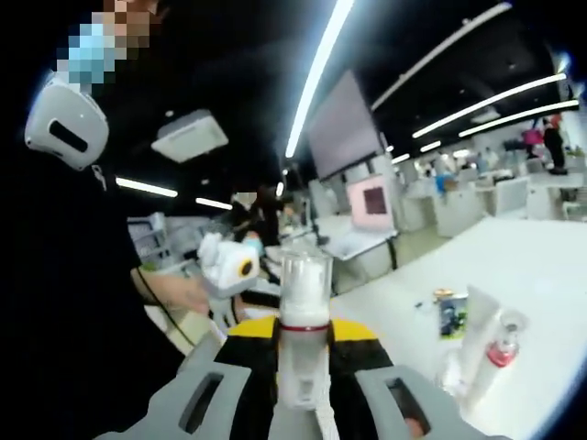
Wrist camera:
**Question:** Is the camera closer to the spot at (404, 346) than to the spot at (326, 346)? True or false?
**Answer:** False.

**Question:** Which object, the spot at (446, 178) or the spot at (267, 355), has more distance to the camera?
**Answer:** That's the spot at (446, 178).

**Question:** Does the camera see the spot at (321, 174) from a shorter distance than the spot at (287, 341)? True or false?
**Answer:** False.

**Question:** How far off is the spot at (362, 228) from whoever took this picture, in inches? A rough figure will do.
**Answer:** Estimated at 37 in.

